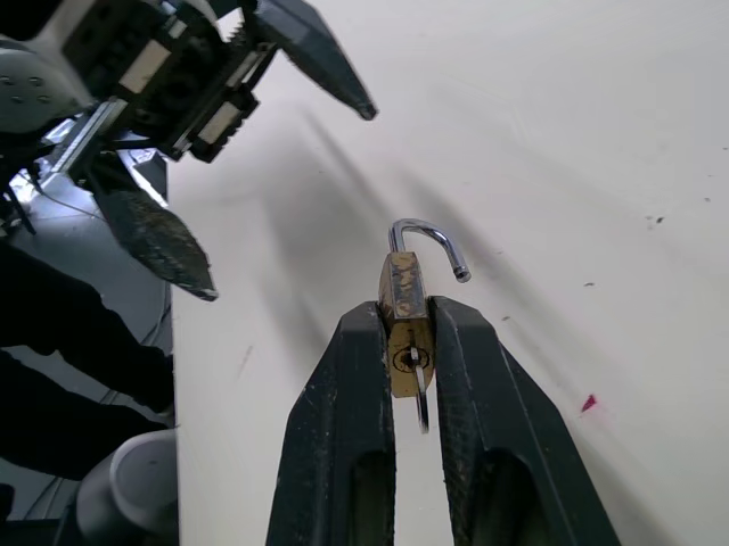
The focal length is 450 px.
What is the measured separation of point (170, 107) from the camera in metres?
0.165

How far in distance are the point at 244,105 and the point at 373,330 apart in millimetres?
135

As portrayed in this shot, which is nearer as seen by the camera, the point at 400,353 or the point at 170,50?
the point at 400,353

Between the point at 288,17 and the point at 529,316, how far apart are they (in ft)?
0.468

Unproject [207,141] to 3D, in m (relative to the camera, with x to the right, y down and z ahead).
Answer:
(-0.062, -0.053, 0.181)

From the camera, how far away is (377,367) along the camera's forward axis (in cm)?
7.1

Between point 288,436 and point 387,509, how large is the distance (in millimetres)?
17

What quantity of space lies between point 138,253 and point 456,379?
0.111 metres

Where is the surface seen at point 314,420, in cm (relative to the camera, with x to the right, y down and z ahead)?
(-0.7, 2.2, 6.7)

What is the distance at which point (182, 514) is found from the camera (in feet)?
0.639

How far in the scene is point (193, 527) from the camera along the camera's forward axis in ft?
0.622

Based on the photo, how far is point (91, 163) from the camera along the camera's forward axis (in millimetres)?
157

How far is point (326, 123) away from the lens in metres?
0.336

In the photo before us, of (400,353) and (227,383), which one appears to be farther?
(227,383)

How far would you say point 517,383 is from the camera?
0.225ft

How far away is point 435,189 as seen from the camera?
0.251m

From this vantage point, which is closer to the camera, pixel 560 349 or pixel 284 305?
pixel 560 349

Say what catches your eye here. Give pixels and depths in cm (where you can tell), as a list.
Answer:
- key (418,381): 10.1 cm
- silvery U-shaped shackle (424,243)
- brass padlock (404,320): 9.1 cm
